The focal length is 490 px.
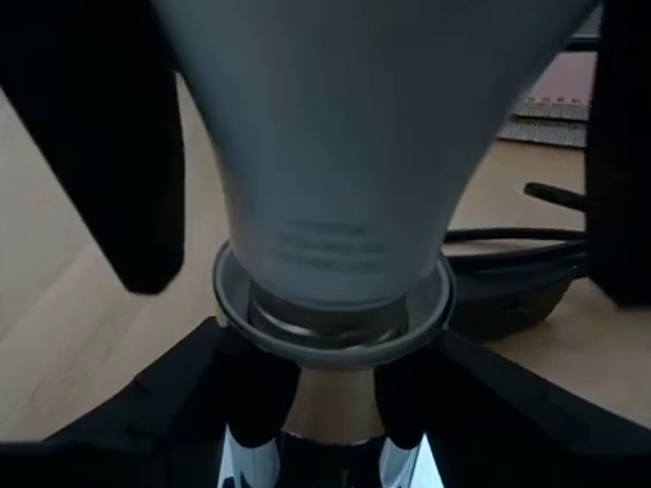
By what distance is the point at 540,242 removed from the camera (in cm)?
23.9

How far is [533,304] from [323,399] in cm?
12.3

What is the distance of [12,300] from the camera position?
0.192 metres

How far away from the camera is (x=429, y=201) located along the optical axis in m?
0.064

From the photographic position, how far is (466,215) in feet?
0.858

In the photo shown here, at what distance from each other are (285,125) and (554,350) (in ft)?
0.550

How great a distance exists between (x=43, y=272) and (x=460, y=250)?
0.190 m

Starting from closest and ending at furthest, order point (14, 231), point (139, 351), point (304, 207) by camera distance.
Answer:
point (304, 207)
point (139, 351)
point (14, 231)

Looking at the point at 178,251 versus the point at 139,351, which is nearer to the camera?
the point at 178,251

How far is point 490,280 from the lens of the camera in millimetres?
177

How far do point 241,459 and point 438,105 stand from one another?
76 mm

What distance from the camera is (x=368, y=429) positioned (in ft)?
0.296

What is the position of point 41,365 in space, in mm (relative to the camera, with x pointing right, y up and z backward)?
(-102, -44, -166)

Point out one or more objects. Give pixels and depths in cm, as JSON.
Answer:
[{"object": "socket", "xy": [330, 359], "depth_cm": 7.7}]

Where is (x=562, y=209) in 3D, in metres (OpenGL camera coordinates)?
(0.122, 0.018, -0.269)

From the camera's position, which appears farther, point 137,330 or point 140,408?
point 137,330

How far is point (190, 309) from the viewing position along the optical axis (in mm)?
194

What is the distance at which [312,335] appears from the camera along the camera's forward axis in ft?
0.257
